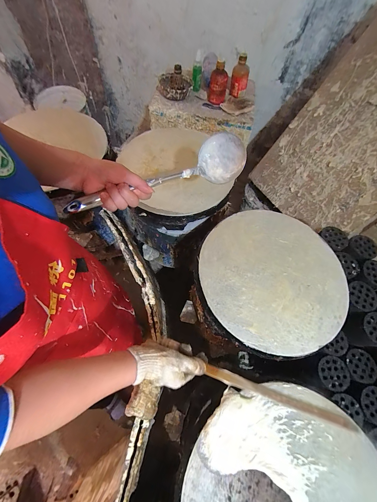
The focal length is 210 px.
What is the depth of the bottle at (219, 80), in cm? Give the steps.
Edges: (222, 60), (215, 105)
Real span ≈ 17.4 cm
Span in pixels = √((222 − 215)² + (105 − 60)²) = 46 px
Distance from the camera = focal length × real span ÷ span in pixels = 210 × 17.4 ÷ 46 = 79.4 cm
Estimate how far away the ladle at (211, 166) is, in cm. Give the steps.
Edges: (65, 213), (233, 134)
Real span ≈ 34.2 cm
Span in pixels = √((233 − 65)² + (213 − 134)²) = 186 px
Distance from the camera = focal length × real span ÷ span in pixels = 210 × 34.2 ÷ 186 = 38.6 cm
